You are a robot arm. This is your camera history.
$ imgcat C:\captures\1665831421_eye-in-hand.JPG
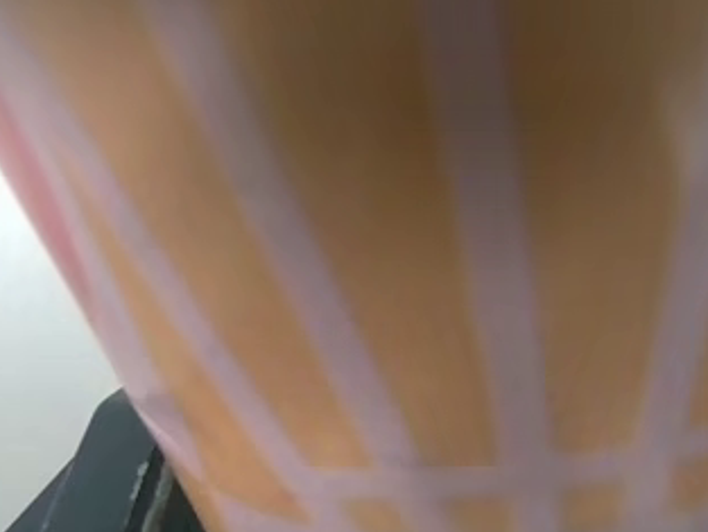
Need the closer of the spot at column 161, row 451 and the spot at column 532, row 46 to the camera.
the spot at column 532, row 46

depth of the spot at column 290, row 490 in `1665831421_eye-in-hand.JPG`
2.1 in

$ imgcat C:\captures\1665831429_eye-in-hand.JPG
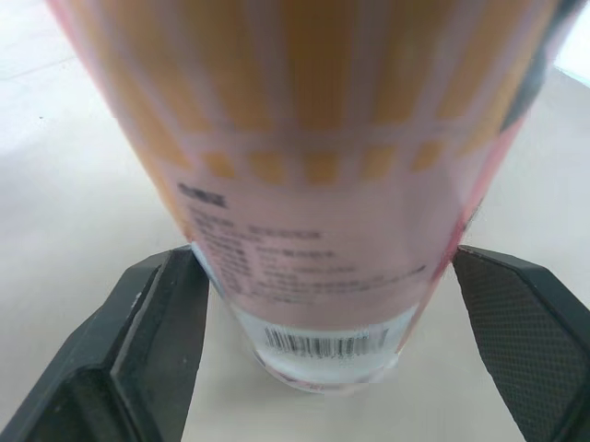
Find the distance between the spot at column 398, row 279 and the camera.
2.4 in

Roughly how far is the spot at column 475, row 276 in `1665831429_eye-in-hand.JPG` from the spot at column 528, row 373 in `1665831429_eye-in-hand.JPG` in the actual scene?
0.9 in

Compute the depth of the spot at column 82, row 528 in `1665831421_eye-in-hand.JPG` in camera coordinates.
2.4 in

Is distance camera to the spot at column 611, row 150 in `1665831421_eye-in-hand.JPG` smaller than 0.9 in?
no

